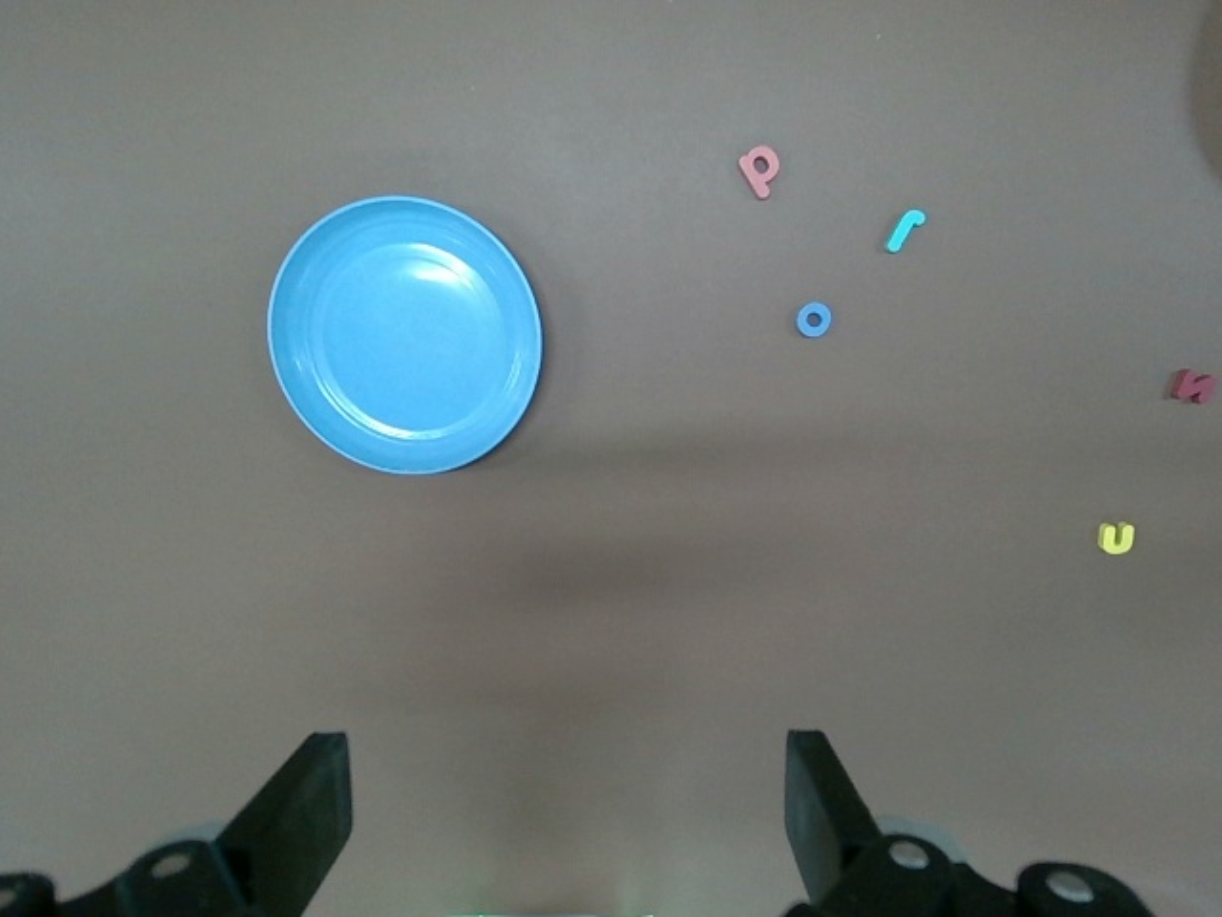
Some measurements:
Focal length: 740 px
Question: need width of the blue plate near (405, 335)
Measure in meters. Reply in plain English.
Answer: In reality, the blue plate near (405, 335) is 0.198 meters wide.

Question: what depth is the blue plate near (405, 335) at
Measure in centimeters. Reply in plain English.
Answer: In camera coordinates, the blue plate near (405, 335) has a depth of 54.8 centimeters.

